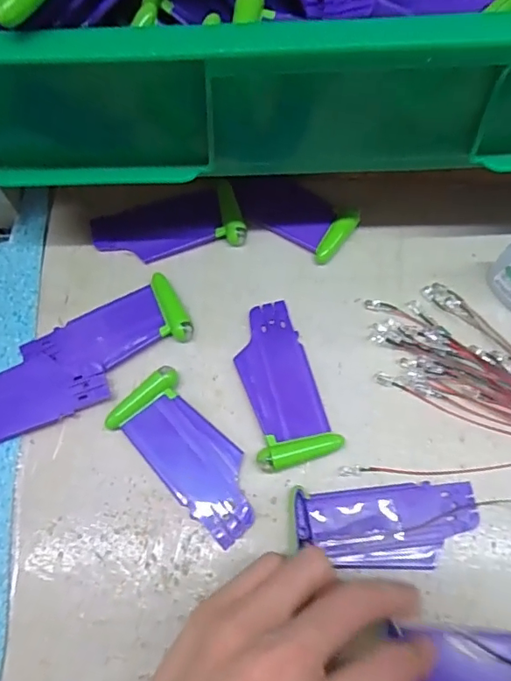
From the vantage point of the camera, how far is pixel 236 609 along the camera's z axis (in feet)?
0.666

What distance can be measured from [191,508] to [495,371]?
17.5 cm

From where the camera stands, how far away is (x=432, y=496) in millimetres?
254

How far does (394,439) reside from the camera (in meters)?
0.271

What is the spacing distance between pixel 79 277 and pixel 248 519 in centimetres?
17.2

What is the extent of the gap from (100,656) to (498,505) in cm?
20.1

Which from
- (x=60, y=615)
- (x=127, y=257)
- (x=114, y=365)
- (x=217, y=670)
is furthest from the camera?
(x=127, y=257)

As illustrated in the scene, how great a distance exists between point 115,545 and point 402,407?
16.1 centimetres

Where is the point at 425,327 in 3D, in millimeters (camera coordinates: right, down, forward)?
(95, -7, 288)

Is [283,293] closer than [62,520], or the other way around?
[62,520]

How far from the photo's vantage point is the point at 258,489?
0.851ft

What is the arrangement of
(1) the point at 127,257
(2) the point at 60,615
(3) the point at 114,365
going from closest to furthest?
(2) the point at 60,615, (3) the point at 114,365, (1) the point at 127,257

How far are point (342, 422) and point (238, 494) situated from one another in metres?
0.066

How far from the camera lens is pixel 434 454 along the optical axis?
0.875ft

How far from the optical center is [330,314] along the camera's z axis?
0.296 m

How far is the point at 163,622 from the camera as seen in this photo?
238mm

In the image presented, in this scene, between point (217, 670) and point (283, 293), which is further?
point (283, 293)

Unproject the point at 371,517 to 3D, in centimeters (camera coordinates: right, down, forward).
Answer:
(5.6, 8.6, 25.1)

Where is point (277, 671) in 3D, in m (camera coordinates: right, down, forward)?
(0.008, 0.112, 0.175)

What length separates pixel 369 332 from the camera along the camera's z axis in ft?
0.952

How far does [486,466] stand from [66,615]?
0.217 metres

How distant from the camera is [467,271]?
306 millimetres

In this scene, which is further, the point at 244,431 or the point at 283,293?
the point at 283,293
